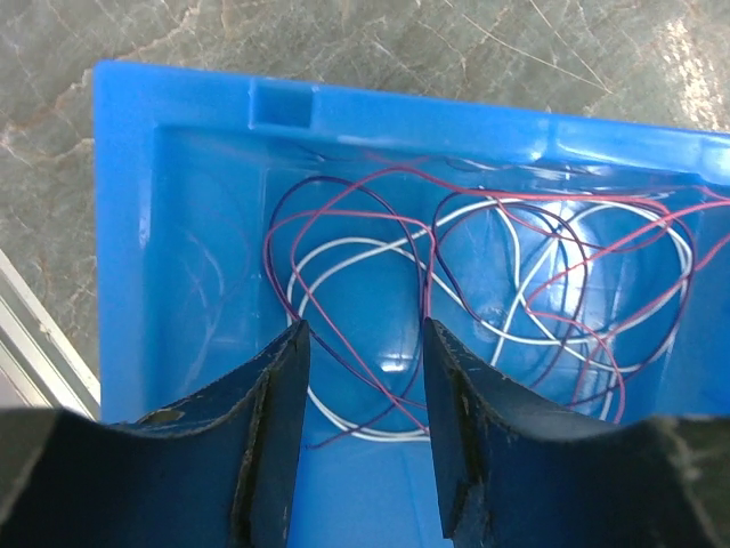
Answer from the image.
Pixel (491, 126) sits 0.090 meters from the camera.
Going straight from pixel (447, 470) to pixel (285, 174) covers 0.139 meters.
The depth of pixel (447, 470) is 0.098 meters.
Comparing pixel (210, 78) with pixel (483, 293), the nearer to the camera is pixel (210, 78).
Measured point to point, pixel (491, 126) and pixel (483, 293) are 0.128 meters apart.
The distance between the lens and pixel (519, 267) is 0.207 meters.
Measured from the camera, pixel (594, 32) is 0.194 meters away.
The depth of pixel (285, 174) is 0.193 meters.
